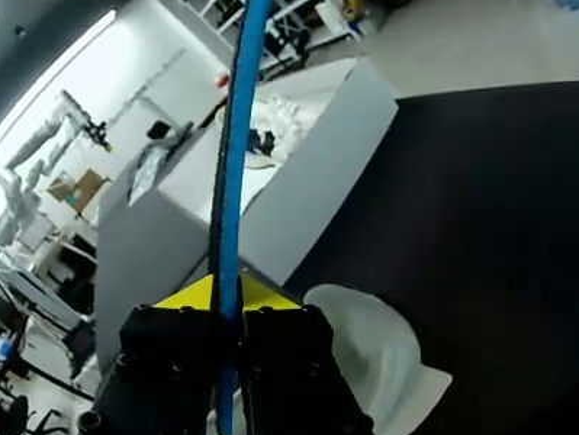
Less than 0.7 metres from the camera: is that where pixel (x=12, y=200) is? Return a boolean.
Answer: False
How far is pixel (x=174, y=64) to pixel (x=192, y=31) in metres? Just the number.
Answer: 0.67
Estimate the distance between the camera and pixel (x=304, y=65). Give it in metres. Just the number.
Answer: 3.46
What's farther from the viewpoint: pixel (x=155, y=171) or pixel (x=6, y=110)?
Answer: pixel (x=6, y=110)
What's the camera depth reading for pixel (x=209, y=35) in metres? Just the number.
Answer: 4.23
what depth is pixel (x=192, y=31) at
Give it in metres. Just the number.
Answer: 4.07
What's the 3D distance pixel (x=155, y=171) to pixel (x=12, y=200) in metres? Just the number.
Answer: 0.75
